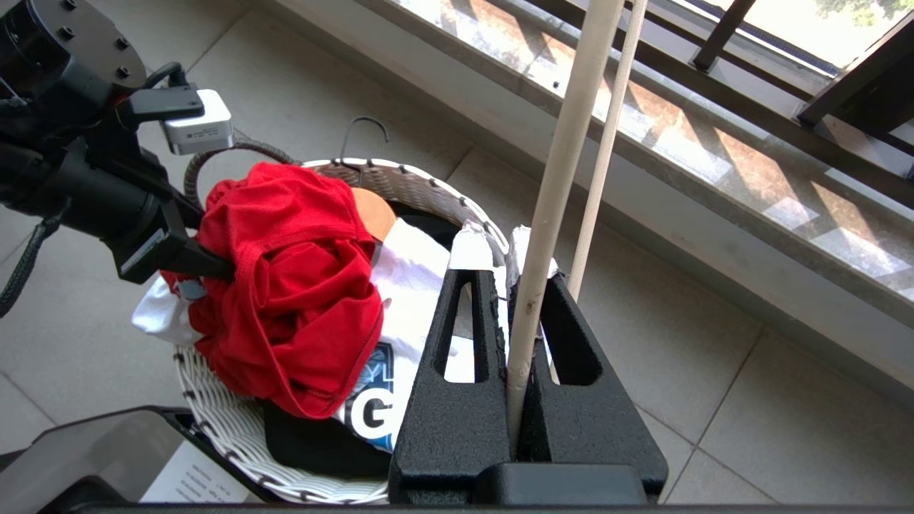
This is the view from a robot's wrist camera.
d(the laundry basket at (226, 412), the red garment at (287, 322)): 0.15 m.
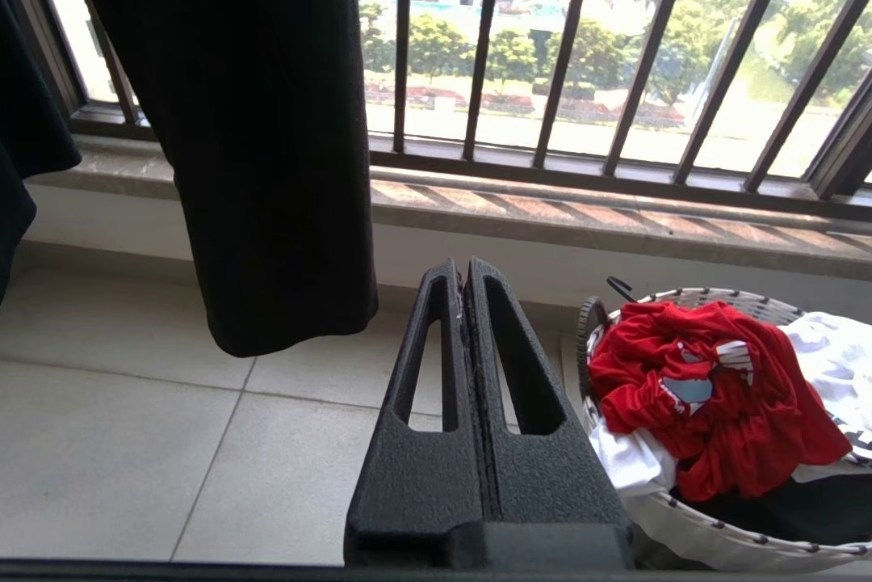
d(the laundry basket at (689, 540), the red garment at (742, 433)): 0.13 m.
